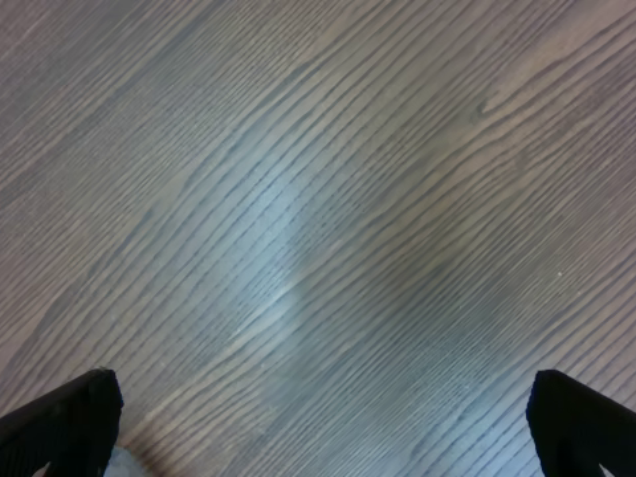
Input: Estimate the camera's range to the spot at pixel (614, 145). (Unit: centimetres)
Output: 33.5 cm
Input: need distance the spot at pixel (588, 232) to the spot at pixel (517, 235)
(Unit: centimetres)
Output: 5.7 cm
Input: So how far away from us is the spot at pixel (135, 77) in this picture? (Unit: centimetres)
Output: 34.2 cm
Input: In the actual world, the spot at pixel (318, 61) is how far from the spot at pixel (321, 261)? (Unit: centimetres)
Output: 15.8 cm
Input: Find the distance between the spot at pixel (321, 261) and the camera. (Unit: centimetres)
Output: 34.3 cm
Input: From the camera, how far is the spot at pixel (517, 235)? (Unit: centimetres)
Output: 33.9 cm
